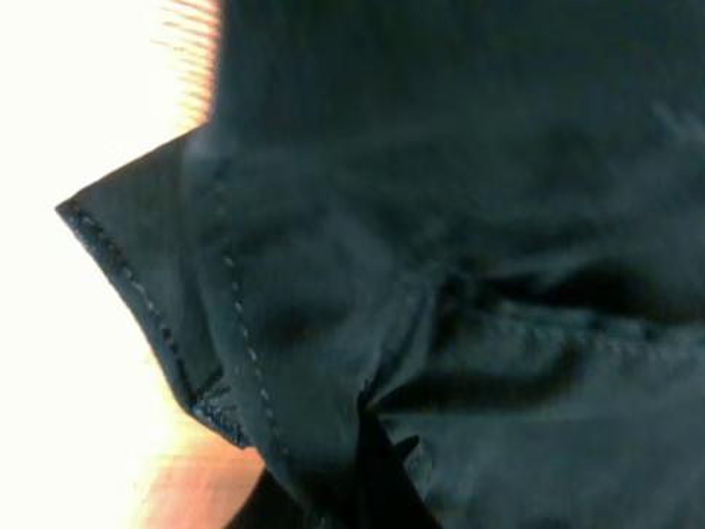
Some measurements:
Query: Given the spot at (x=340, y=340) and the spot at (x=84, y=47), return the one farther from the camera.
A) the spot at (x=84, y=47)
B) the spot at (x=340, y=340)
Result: B
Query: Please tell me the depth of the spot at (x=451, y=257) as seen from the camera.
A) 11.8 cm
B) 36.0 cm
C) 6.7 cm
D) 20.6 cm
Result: A
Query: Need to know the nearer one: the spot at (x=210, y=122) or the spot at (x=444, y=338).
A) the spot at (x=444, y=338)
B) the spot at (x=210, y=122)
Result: B
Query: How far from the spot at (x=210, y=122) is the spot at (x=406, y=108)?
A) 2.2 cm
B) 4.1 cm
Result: B
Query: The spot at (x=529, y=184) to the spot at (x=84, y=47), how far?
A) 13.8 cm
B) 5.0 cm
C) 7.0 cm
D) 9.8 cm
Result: D
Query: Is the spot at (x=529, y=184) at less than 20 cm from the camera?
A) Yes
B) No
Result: A
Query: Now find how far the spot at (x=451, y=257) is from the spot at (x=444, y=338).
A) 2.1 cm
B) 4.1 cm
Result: A
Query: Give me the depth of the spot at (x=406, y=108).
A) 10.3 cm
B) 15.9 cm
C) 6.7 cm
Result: A
